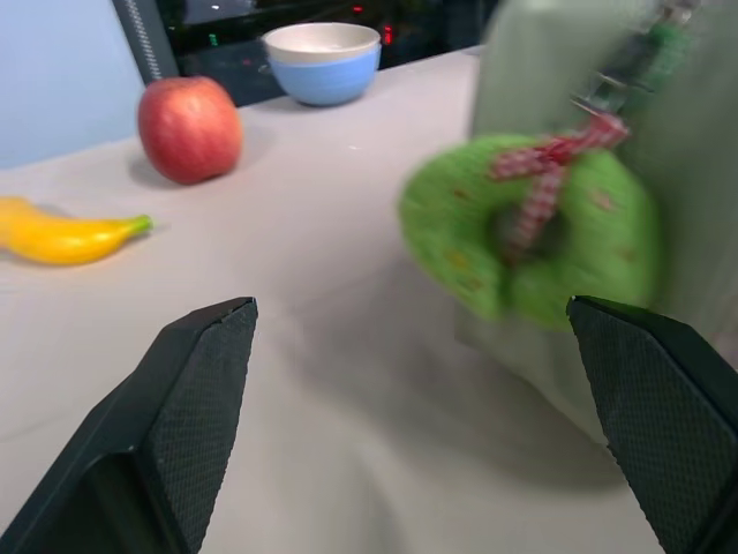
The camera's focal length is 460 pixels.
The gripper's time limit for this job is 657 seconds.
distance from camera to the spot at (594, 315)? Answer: Maybe 3.6 inches.
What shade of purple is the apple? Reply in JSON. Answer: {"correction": "The apple is not purple", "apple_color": "red"}
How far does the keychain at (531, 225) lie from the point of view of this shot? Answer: The camera is 4.7 inches from the keychain at (531, 225).
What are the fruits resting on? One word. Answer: Table
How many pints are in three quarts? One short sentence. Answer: There are six pints in three quarts.
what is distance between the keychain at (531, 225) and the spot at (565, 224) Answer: They're about 0.3 inches apart.
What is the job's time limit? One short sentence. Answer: The time limit for this job is 657 seconds.
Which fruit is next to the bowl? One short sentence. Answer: The apple is next to the bowl.
